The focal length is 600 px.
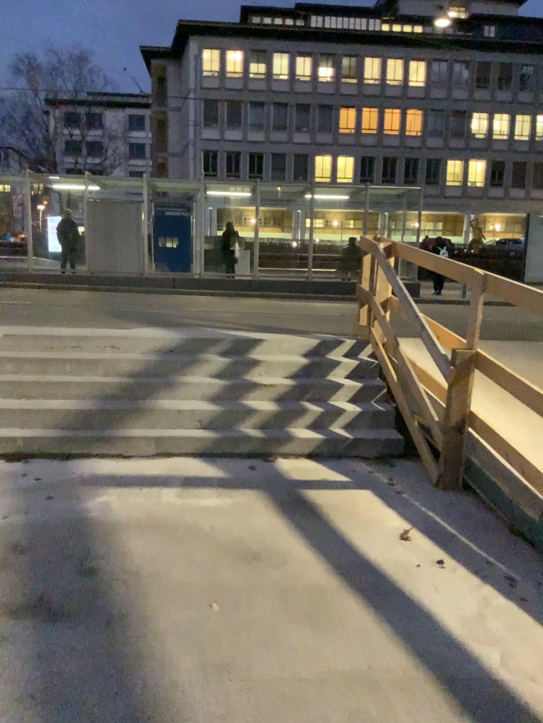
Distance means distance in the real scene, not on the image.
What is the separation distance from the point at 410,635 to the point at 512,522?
4.61 feet

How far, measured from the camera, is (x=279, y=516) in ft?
12.1

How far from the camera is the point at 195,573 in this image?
2941 millimetres

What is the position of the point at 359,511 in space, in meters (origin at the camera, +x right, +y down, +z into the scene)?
(0.57, 1.01, 3.83)

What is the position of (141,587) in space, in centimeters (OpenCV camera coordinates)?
(-60, 109, 279)

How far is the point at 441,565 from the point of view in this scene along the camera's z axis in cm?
312

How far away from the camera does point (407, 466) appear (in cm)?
474

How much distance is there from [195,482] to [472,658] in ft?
7.63

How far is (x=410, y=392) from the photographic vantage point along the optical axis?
4887mm

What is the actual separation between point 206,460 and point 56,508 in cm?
132

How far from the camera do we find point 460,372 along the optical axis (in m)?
4.02

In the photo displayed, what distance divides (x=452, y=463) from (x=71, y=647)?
277cm

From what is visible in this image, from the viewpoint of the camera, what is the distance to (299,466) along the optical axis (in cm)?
468

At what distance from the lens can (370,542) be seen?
3.38m

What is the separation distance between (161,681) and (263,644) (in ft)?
1.44

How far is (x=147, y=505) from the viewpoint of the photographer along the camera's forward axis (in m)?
3.79

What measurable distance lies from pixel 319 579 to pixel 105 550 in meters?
1.13

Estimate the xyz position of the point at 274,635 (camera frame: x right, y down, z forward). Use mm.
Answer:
(16, 1155, 2449)
